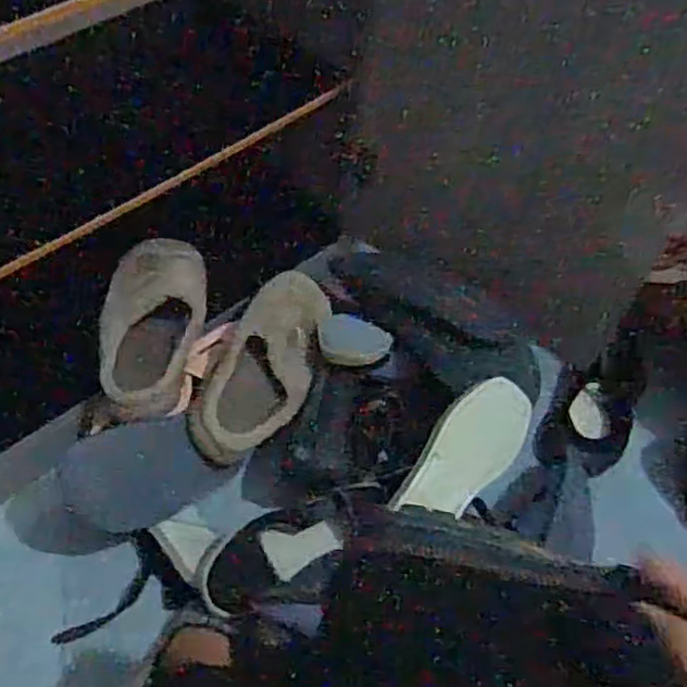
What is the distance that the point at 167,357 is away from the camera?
33.21 inches

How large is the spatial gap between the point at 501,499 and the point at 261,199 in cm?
45.9

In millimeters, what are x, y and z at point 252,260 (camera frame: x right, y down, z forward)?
(-114, -102, 902)

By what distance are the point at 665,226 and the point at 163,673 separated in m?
0.705

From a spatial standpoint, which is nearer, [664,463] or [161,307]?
[161,307]

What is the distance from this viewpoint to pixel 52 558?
812mm

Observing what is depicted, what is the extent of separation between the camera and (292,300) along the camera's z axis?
0.904 meters

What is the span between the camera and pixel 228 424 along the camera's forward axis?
83.2 cm

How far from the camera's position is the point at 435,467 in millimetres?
761

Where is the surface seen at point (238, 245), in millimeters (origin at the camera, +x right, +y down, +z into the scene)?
(-130, -121, 898)

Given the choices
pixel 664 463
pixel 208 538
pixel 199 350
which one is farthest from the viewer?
pixel 664 463

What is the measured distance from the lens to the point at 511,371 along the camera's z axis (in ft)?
3.009

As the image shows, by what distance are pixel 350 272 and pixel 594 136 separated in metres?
0.302

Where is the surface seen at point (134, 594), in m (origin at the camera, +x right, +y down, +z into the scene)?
(-0.233, 0.279, 0.788)

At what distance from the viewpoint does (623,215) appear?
32.87 inches

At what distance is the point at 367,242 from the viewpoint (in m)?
0.914

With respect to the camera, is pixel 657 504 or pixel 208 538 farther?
pixel 657 504

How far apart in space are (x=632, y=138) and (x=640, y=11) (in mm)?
118

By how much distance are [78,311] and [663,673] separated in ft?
2.305

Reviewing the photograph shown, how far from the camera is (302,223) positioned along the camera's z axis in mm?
913

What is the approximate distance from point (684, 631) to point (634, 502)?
2.215 ft

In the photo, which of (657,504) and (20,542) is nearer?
(20,542)

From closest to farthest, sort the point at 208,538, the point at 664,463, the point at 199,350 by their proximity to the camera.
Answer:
the point at 208,538 → the point at 199,350 → the point at 664,463
